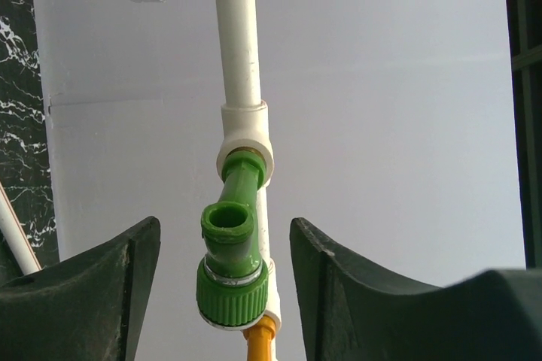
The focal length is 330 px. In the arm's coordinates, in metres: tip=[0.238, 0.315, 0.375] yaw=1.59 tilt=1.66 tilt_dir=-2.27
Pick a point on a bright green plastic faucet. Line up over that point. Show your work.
Bright green plastic faucet: pixel (231, 256)
Where the gripper would land: (223, 222)
Offset right in the picture ≈ 0.015 m
Offset up in the picture ≈ -0.005 m
Picture right, in the arm's axes = (cos(yaw), sin(yaw)) = (cos(1.59), sin(1.59)) = (-0.019, 1.000)
Picture up, in the arm's axes = (-sin(yaw), cos(yaw)) = (-1.000, -0.019)
Move = offset right × picture right + offset up × picture up = 0.015 × (-0.019, 1.000) + (-0.005) × (-1.000, -0.019) = (0.005, 0.015) m
New position = tip + move = (0.238, 0.315) + (0.005, 0.015) = (0.243, 0.330) m
Distance to move = √(0.005² + 0.015²) = 0.016 m
Lined up already (within 0.02 m)? 0.016 < 0.02, so yes
